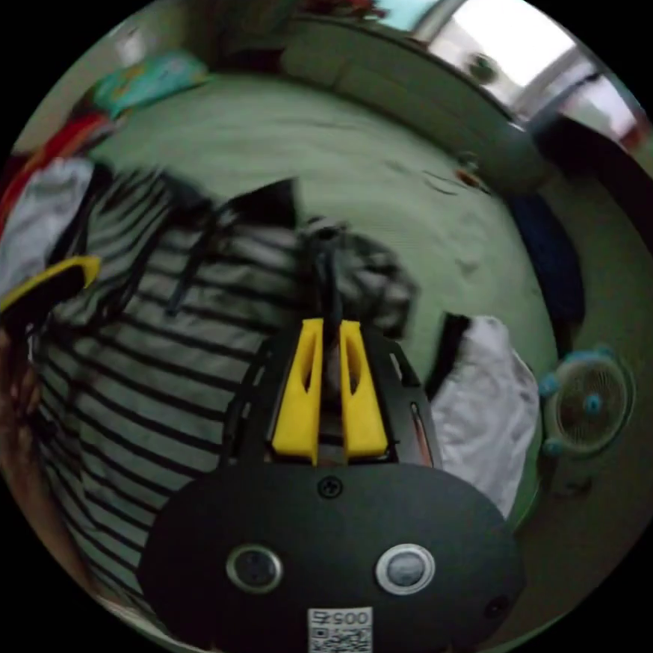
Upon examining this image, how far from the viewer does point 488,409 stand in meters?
0.209

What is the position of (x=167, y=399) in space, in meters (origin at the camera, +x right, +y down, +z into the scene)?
(-0.175, 0.079, 0.183)

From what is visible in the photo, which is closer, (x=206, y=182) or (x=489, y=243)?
(x=206, y=182)

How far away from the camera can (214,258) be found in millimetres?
241

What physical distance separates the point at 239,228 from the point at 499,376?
41.5 centimetres

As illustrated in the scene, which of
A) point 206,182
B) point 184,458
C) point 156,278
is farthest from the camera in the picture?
point 206,182

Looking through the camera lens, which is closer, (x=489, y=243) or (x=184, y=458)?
(x=184, y=458)

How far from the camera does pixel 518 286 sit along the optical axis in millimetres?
502

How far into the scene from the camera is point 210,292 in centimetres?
23.0

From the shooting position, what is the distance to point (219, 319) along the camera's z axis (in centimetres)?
22.5

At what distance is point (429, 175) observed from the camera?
551 millimetres

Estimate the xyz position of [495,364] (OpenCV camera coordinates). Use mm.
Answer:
(231, 53, 226)

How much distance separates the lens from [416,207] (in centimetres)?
43.2

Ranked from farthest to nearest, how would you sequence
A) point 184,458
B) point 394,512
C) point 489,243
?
point 489,243
point 184,458
point 394,512

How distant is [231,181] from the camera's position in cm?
29.5

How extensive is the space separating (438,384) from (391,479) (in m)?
0.263

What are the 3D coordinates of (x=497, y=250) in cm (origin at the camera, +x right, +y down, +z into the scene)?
(56.8, -25.5, 52.5)

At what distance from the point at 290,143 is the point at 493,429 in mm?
669

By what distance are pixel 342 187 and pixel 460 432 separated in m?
0.460

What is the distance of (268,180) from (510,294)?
2.232ft

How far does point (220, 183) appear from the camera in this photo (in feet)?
0.944

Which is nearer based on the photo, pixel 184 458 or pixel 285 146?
pixel 184 458

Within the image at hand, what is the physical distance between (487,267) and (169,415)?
0.715 m
